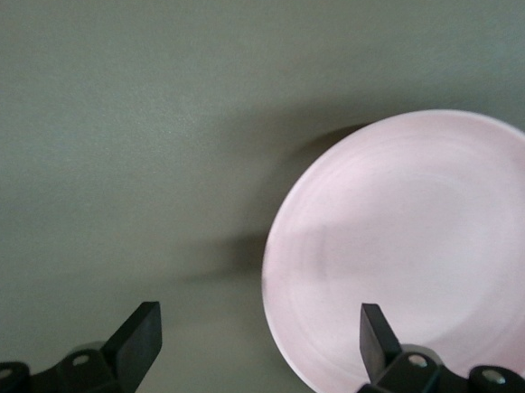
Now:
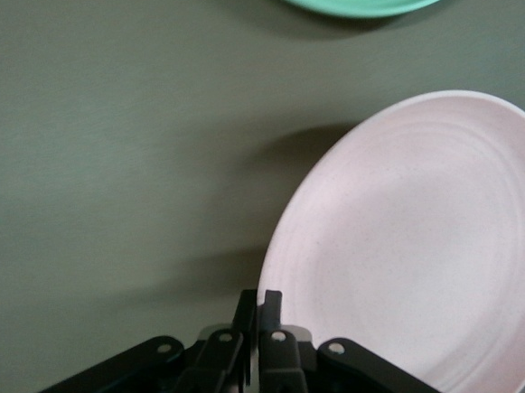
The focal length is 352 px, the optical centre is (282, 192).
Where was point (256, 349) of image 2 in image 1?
on the gripper
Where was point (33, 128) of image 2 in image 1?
[208, 61]
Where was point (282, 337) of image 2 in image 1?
on the gripper
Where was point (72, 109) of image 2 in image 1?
[241, 44]
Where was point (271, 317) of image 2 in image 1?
on the gripper
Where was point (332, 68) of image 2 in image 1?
[480, 4]
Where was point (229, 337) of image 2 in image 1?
on the gripper
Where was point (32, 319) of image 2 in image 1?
[197, 232]
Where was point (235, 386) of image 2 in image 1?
on the gripper
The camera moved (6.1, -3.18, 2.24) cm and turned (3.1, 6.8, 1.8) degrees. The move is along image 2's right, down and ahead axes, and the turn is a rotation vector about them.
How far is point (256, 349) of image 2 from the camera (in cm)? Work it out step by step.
In image 1: it moves with the camera, so can't triangulate
Estimated depth ~ 14.1 cm
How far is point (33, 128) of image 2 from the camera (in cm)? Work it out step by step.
In image 1: (208, 61)
Lens distortion: small
With the camera's turn undone = (208, 61) rotated by (-3.1, -6.8, -1.8) degrees = (161, 81)
Disparity in x = 161 - 33 = 128 px
Pixels from centre = 161 - 282 = -121 px
Depth = (focal length * move right - pixels from centre * move ahead) / disparity = (352 * 6.1 - (-121) * 2.24) / 128 = (2147.2 - (-271.04)) / 128 = 2418.24 / 128 = 18.9 cm
